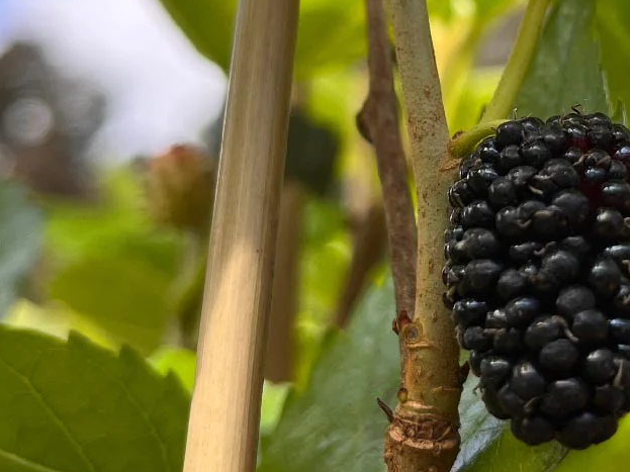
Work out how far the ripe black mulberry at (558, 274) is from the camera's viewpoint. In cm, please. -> 13.2
